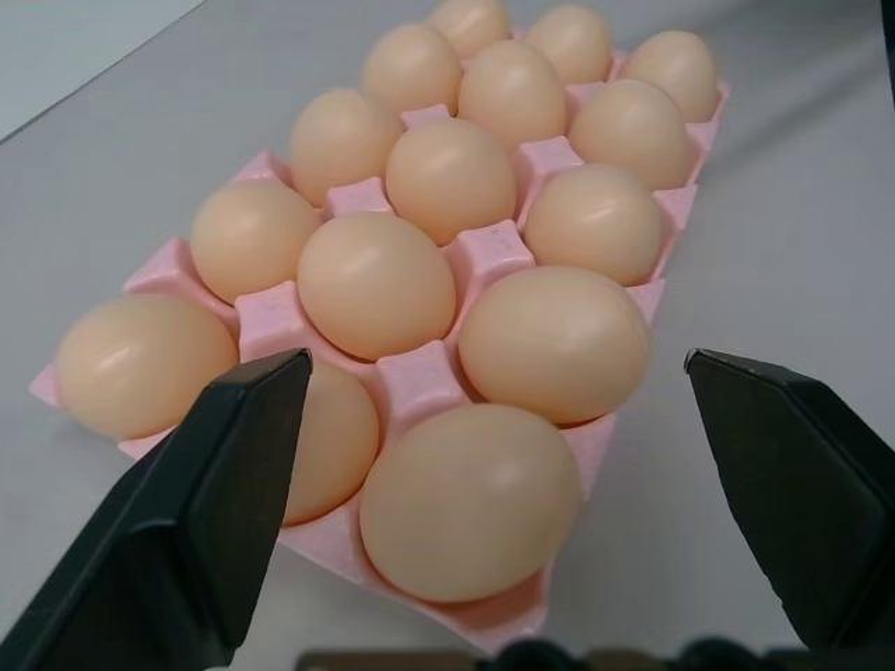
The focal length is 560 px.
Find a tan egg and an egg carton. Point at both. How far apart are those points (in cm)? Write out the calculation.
Tan egg: pixel (470, 499), depth ≈ 9.9 cm
Egg carton: pixel (414, 385), depth ≈ 12.8 cm
Offset across the image ≈ 2.2 cm
Depth offset = 12.8 − 9.9 = 2.9 cm
Total distance = √(offset across the image² + depth offset²) = √(2.2² + 2.9²) = 3.6 cm
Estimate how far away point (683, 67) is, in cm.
20.0
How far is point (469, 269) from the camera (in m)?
0.149
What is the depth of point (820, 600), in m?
0.068
